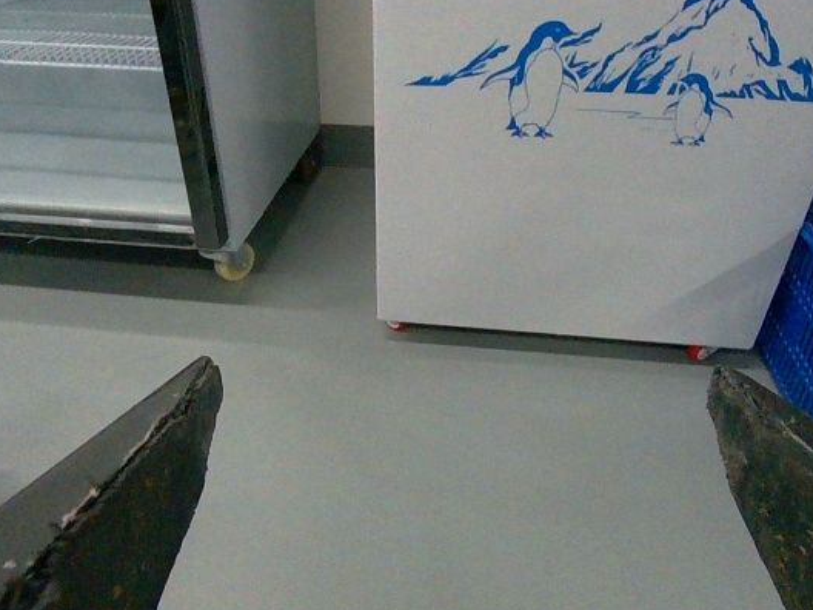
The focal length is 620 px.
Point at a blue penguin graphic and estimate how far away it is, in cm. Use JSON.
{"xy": [538, 76], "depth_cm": 65.4}
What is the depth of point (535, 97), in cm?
66.6
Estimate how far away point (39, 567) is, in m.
0.059
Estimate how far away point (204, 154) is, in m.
0.774
